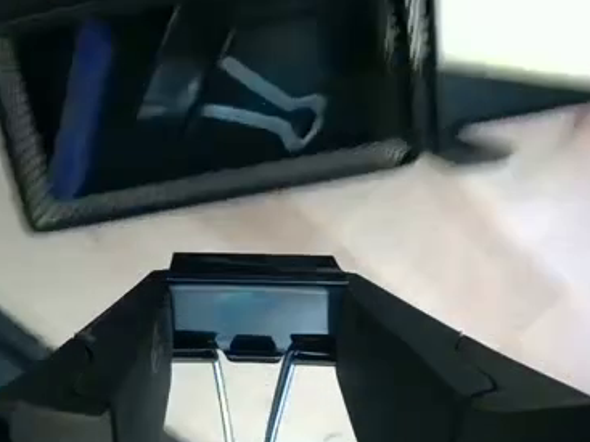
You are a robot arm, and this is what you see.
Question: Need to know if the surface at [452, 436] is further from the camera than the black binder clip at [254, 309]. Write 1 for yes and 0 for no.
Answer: 0

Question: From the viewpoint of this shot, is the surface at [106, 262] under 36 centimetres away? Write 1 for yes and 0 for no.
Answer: 1

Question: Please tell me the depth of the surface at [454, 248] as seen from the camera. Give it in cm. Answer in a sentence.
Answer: The camera's distance to the surface at [454, 248] comes out to 19.4 centimetres.

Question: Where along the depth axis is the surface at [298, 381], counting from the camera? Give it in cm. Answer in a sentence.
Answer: The photo places the surface at [298, 381] at a depth of 19.9 centimetres.

